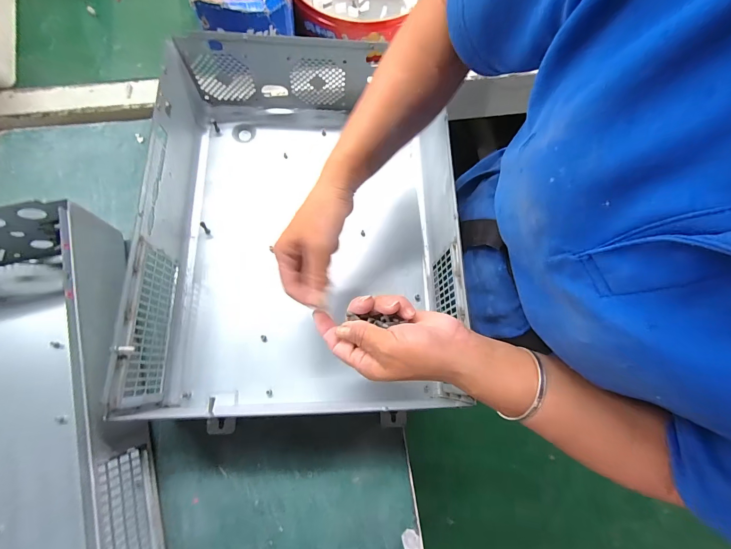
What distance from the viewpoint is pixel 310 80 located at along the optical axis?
1.505ft

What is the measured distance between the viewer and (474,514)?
106.2 cm

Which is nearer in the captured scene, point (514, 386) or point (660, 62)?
point (660, 62)

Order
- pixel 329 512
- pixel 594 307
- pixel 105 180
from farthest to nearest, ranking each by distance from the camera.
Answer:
pixel 105 180 > pixel 329 512 > pixel 594 307

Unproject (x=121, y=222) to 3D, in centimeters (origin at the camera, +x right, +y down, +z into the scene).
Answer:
(-32.4, -6.9, 44.9)

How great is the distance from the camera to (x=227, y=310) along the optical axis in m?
0.423

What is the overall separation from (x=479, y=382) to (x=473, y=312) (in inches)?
5.76

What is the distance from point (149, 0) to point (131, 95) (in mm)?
196

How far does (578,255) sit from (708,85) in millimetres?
93

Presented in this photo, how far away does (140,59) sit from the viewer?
20.25 inches

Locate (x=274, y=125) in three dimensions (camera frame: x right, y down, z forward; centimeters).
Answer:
(-13.3, -22.0, 49.7)

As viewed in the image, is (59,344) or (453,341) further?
(59,344)

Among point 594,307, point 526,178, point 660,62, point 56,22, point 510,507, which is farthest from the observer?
point 510,507

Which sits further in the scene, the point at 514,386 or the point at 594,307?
the point at 514,386

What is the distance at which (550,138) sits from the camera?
0.652 feet

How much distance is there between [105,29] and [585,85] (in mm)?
697

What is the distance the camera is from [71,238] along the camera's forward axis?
0.335 metres

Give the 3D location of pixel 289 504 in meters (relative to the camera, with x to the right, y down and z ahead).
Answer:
(-0.084, 0.256, 0.377)

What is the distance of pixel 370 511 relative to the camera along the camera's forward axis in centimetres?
37.9

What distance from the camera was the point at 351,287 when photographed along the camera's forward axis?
44.3 cm

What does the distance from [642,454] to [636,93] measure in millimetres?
249

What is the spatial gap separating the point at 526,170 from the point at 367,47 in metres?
0.306

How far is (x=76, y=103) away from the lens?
0.488 m
